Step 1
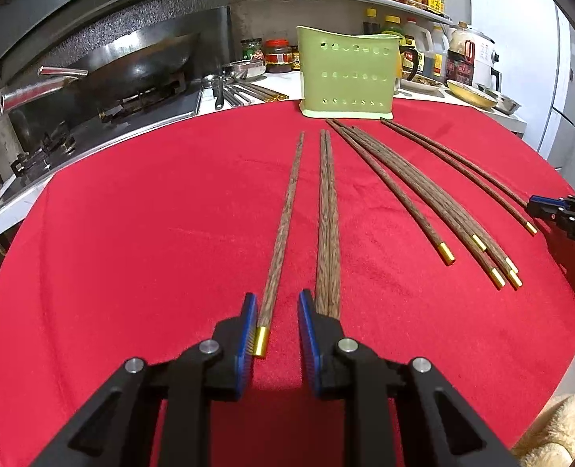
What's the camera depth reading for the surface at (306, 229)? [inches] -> Its depth is about 6.7 inches.
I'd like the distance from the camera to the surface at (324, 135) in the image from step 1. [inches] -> 10.6 inches from the camera.
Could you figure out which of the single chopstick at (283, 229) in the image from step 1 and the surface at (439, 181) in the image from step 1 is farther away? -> That would be the surface at (439, 181) in the image from step 1.
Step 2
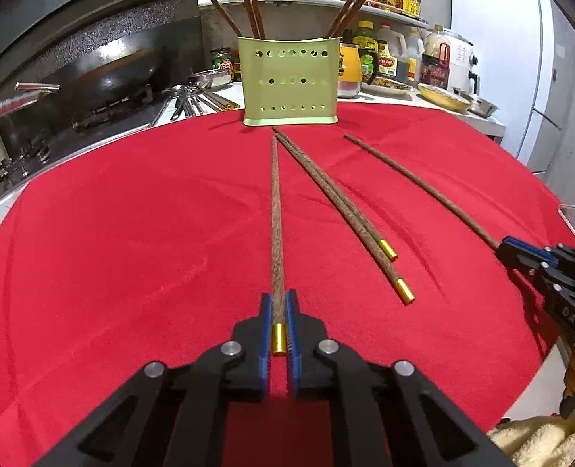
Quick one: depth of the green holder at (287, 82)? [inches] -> Its depth is about 11.2 inches.
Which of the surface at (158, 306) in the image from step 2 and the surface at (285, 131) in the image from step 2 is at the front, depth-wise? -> the surface at (158, 306) in the image from step 2
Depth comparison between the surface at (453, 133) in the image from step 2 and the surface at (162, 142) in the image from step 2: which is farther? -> That would be the surface at (453, 133) in the image from step 2.
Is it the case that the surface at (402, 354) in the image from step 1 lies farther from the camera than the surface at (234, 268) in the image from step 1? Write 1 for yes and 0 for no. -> 0
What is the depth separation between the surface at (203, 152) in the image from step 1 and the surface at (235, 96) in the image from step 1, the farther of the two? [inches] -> 7.2 inches, approximately.
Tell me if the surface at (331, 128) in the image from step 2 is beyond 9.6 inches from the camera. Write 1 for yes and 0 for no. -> 1
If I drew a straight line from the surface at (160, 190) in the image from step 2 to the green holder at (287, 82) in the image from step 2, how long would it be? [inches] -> approx 8.5 inches
